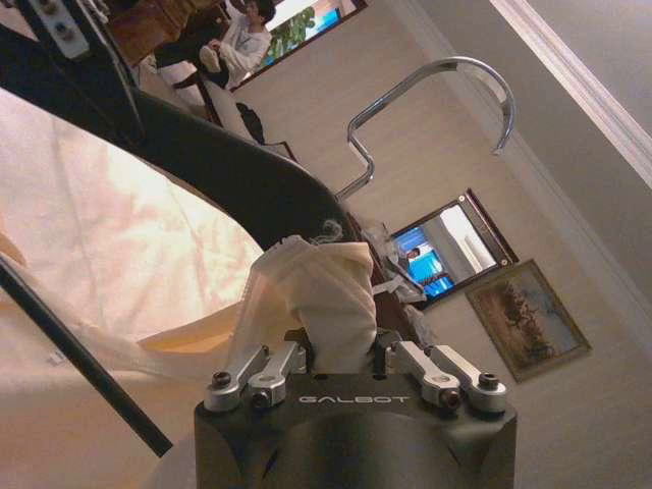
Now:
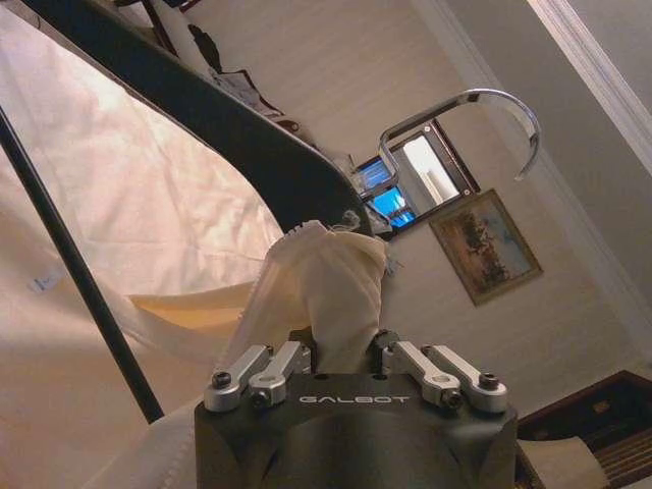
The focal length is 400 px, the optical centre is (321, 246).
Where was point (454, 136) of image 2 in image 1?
[490, 205]
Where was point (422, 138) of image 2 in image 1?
[457, 206]
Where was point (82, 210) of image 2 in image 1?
[110, 303]
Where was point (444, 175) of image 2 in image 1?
[481, 244]
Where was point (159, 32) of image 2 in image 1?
[209, 109]
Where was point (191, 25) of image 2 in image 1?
[238, 103]
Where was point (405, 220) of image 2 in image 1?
[441, 287]
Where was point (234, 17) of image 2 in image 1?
[278, 95]
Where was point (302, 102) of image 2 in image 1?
[338, 171]
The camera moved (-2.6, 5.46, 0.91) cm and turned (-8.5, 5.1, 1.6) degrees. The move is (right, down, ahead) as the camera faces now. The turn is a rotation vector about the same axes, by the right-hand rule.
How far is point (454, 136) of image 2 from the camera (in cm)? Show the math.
Match in image 1: (490, 205)
Lens distortion: small
With the camera's turn undone = (490, 205) rotated by (8.5, -5.1, -1.6) degrees = (451, 142)
Disparity in y = 142 - 136 = 6 px, too small to triangulate
Depth by eye ≈ 354.0 cm
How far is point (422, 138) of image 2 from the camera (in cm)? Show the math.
Match in image 1: (457, 206)
Lens distortion: small
With the camera's turn undone = (457, 206) rotated by (8.5, -5.1, -1.6) degrees = (419, 143)
Disparity in y = 143 - 138 = 5 px, too small to triangulate
Depth by eye ≈ 353.4 cm
